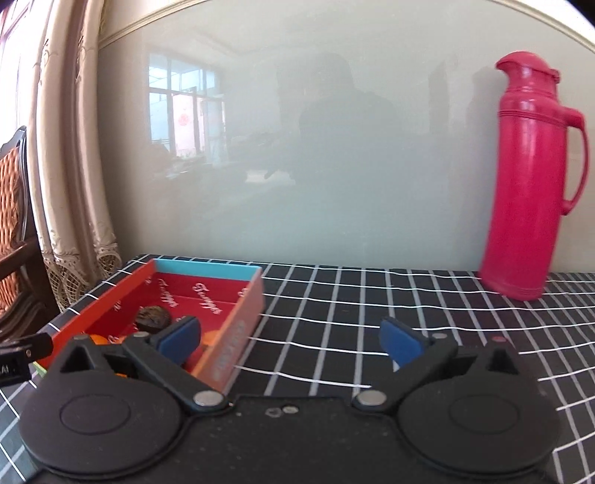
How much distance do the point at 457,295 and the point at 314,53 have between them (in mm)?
448

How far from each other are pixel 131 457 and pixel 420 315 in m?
0.352

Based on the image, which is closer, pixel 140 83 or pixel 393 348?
pixel 393 348

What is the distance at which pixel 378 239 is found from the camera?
470mm

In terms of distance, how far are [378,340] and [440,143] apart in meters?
0.330

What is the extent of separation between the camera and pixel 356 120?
0.405m

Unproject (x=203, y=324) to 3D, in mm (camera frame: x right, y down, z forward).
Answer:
(-109, 87, 319)

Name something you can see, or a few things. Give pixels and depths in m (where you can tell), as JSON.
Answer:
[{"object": "tall red thermos jug", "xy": [532, 179]}, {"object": "box", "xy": [238, 328], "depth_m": 0.261}, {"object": "dark fruit", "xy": [153, 317], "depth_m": 0.286}]

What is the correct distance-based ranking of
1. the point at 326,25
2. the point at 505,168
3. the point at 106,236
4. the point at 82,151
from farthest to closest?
the point at 106,236 > the point at 82,151 > the point at 326,25 > the point at 505,168

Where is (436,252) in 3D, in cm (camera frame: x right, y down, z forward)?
(25.9, -0.2, 45.1)

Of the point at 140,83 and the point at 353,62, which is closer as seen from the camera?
the point at 353,62

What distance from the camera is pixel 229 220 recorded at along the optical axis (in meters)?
0.522

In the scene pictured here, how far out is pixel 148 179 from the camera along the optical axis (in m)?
0.528

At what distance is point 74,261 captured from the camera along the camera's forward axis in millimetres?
476

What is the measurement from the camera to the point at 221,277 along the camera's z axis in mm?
353

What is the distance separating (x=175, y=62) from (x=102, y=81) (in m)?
0.238

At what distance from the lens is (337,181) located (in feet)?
1.480

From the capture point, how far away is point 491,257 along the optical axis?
0.364 metres
